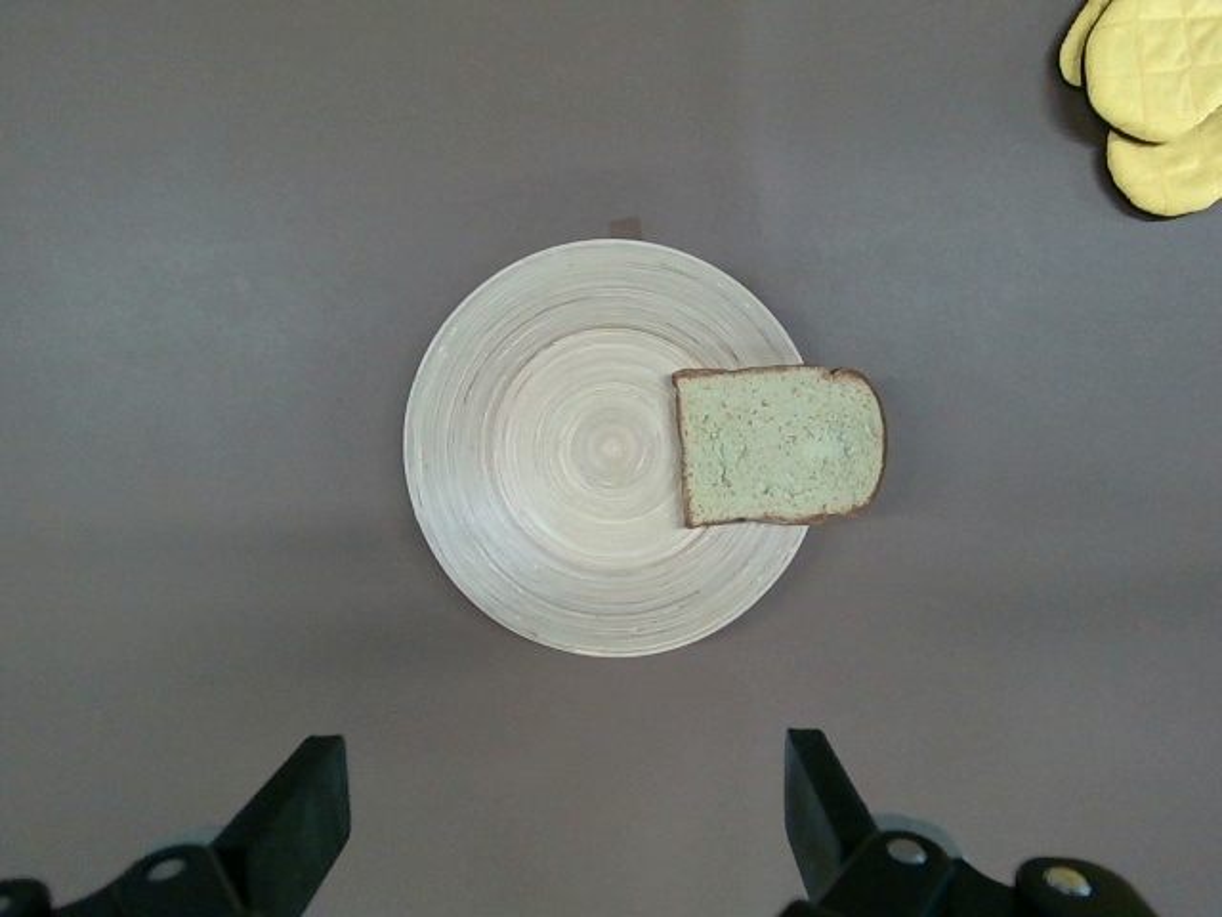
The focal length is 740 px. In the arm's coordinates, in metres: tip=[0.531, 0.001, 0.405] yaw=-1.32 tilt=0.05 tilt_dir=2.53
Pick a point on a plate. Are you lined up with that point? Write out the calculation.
Plate: at (541, 438)
Where the gripper would land: (625, 484)
Offset right in the picture ≈ -0.062 m
Offset up in the picture ≈ 0.036 m
Picture right, in the arm's axes = (cos(yaw), sin(yaw)) = (cos(-1.32), sin(-1.32)) = (0.248, -0.969)
Picture up, in the arm's axes = (-sin(yaw), cos(yaw)) = (0.969, 0.248)
Move = offset right · picture right + offset up · picture up = -0.062 · (0.248, -0.969) + 0.036 · (0.969, 0.248) = (0.020, 0.069) m
Goal = tip + move = (0.531, 0.001) + (0.020, 0.069) = (0.551, 0.070) m
Distance to move = √(0.020² + 0.069²) = 0.072 m
Lined up (within 0.02 m)? 0.072 ≥ 0.02, so no
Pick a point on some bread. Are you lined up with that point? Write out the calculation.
Bread: at (783, 444)
Where the gripper would land: (625, 484)
Offset right in the picture ≈ 0.112 m
Offset up in the picture ≈ 0.032 m
Picture right, in the arm's axes = (cos(yaw), sin(yaw)) = (cos(-1.32), sin(-1.32)) = (0.248, -0.969)
Picture up, in the arm's axes = (-sin(yaw), cos(yaw)) = (0.969, 0.248)
Move = offset right · picture right + offset up · picture up = 0.112 · (0.248, -0.969) + 0.032 · (0.969, 0.248) = (0.059, -0.101) m
Goal = tip + move = (0.531, 0.001) + (0.059, -0.101) = (0.590, -0.100) m
Distance to move = √(0.059² + (-0.101)²) = 0.117 m
Lined up (within 0.02 m)? 0.117 ≥ 0.02, so no
